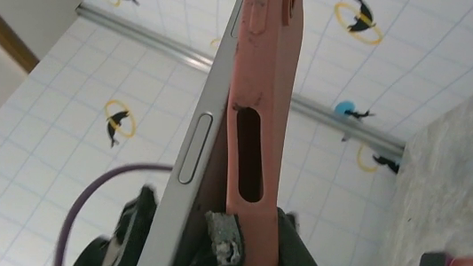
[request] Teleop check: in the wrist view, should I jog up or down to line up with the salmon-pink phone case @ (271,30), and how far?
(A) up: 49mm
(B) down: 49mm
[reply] A
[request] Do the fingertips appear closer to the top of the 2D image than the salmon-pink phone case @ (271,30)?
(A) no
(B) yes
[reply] A
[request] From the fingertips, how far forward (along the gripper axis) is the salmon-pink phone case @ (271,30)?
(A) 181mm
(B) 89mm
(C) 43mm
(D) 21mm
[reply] D
